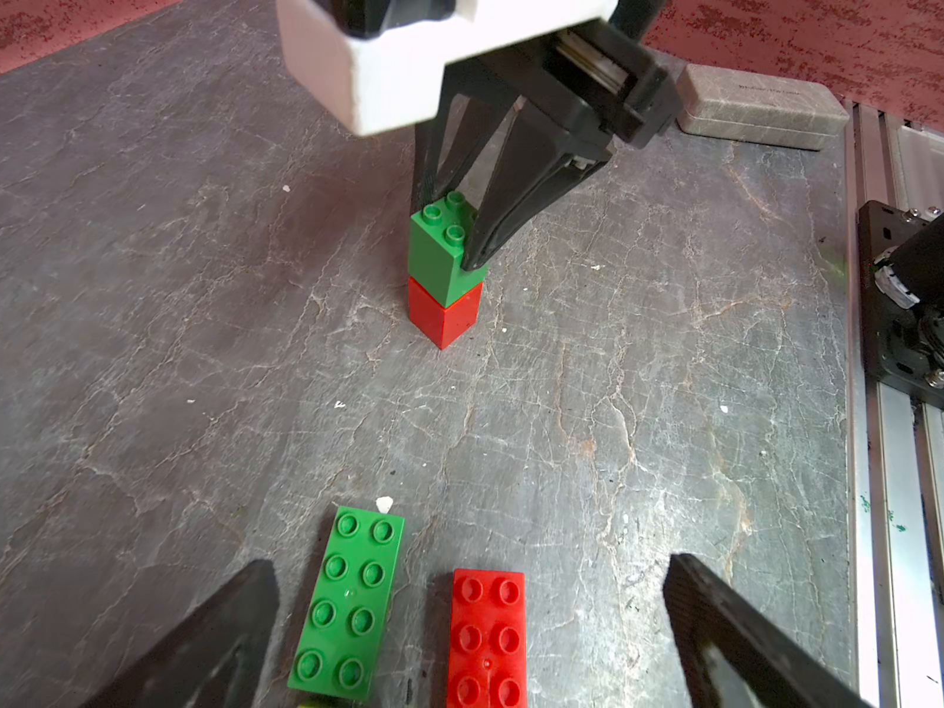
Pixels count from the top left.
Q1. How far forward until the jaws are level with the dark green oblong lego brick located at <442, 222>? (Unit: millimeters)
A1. around 138 mm

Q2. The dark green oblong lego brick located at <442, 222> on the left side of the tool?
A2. yep

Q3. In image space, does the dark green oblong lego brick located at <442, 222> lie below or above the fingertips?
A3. above

